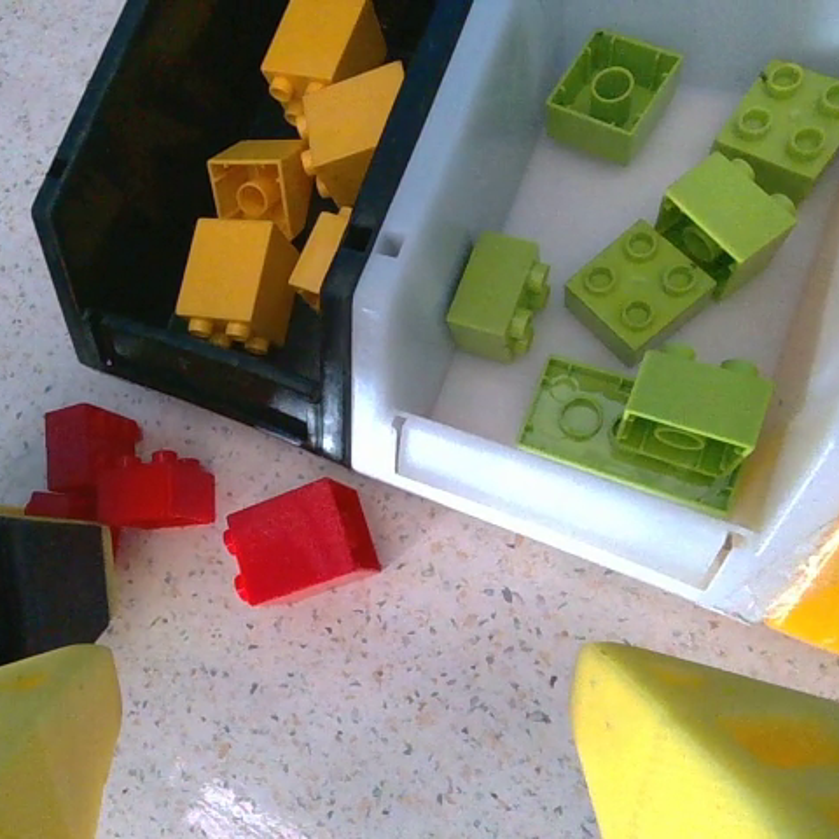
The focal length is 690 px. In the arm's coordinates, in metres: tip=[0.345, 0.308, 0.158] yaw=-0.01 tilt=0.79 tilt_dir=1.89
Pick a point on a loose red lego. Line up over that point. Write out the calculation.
Loose red lego: pixel (301, 539)
Going straight down, the gripper lands at: (479, 643)
Offset right in the image ~ -0.050 m
Offset up in the image ~ 0.032 m
Image right, in the arm's axes = (cos(yaw), sin(yaw)) = (cos(-0.01), sin(-0.01)) = (1.000, -0.010)
Image up, in the arm's axes = (-sin(yaw), cos(yaw)) = (0.010, 1.000)
Move = offset right * image right + offset up * image up = -0.050 * (1.000, -0.010) + 0.032 * (0.010, 1.000) = (-0.050, 0.033) m
Target = tip + move = (0.345, 0.308) + (-0.050, 0.033) = (0.295, 0.341) m
Distance to move = sqrt((-0.050)**2 + 0.033**2) = 0.060 m
Lined up already (within 0.02 m)? 0.060 >= 0.02, so no
